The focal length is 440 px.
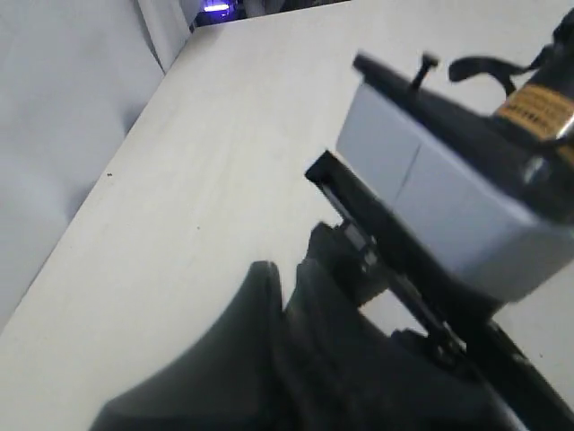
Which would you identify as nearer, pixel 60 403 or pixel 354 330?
pixel 354 330

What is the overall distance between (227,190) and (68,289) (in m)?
0.19

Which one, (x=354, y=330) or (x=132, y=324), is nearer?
(x=354, y=330)

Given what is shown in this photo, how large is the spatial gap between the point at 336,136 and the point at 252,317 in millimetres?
458

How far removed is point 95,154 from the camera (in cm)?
59.9

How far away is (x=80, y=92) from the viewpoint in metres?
0.58

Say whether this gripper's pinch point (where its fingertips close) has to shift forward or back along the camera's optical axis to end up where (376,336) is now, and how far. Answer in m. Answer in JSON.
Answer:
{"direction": "back", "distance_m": 0.041}

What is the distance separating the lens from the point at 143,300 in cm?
41.2

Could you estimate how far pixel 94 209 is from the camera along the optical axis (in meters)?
0.54

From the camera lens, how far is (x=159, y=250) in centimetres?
45.7

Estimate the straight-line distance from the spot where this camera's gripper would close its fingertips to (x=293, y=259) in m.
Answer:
0.29

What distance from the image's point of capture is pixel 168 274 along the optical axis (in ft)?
1.41

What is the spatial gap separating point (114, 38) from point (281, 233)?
442 mm

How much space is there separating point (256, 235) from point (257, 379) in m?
0.38

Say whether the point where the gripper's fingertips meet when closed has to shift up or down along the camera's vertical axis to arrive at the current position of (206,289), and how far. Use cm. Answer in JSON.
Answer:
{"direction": "down", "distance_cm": 5.4}

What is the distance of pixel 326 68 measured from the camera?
657mm

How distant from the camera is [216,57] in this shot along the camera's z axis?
0.79 metres

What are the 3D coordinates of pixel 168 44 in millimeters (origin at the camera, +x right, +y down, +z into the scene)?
(-215, -277, 815)

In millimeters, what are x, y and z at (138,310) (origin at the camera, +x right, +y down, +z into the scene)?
(-134, 104, 406)

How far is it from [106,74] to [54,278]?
1.035 feet

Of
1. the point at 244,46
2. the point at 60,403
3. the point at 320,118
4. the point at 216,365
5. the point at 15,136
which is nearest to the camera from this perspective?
the point at 216,365

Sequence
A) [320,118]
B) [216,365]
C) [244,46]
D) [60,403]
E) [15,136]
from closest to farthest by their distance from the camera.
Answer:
[216,365] → [60,403] → [15,136] → [320,118] → [244,46]

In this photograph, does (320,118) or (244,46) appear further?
(244,46)

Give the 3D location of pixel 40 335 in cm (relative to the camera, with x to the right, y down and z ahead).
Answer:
(-22.5, 12.9, 41.2)

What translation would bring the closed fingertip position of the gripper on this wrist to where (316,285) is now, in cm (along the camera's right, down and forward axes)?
(0.5, -1.2, -2.0)

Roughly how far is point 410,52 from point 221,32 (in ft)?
1.32

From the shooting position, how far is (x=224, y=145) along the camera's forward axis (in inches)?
22.52
